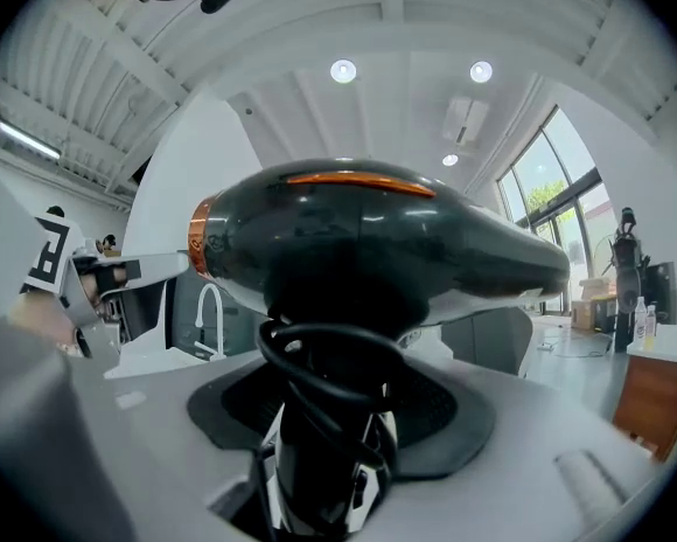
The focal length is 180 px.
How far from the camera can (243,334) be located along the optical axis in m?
0.88

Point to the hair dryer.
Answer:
(371, 244)

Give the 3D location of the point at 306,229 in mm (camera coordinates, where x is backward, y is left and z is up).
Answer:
(-71, 13, 17)

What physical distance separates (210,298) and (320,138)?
552.7cm

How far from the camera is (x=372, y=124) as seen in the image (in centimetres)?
377.9

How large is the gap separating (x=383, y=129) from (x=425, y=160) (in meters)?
1.77

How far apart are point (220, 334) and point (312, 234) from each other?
1.995 feet

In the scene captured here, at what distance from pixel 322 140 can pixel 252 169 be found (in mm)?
3285

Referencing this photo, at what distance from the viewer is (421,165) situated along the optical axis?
4.88 meters

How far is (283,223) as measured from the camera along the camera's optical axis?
7.1 centimetres

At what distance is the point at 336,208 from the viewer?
6.9 cm

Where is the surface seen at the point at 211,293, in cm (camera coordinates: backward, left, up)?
(-83.4, 68.6, -13.1)

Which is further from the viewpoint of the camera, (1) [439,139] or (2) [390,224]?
(1) [439,139]

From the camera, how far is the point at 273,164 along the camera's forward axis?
5.56 meters

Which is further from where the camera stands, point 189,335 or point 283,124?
point 283,124

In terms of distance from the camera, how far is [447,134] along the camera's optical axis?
3.56m

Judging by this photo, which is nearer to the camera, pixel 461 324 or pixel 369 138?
pixel 461 324

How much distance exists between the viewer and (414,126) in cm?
360.8
